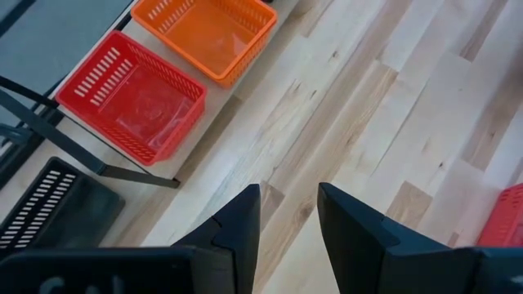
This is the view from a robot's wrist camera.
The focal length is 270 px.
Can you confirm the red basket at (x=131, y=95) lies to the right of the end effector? no
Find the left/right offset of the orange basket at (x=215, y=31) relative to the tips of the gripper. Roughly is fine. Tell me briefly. 82 millimetres left, roughly.
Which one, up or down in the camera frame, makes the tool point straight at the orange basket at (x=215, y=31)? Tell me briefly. Camera frame says up.
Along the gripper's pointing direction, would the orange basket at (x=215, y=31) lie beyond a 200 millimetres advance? yes
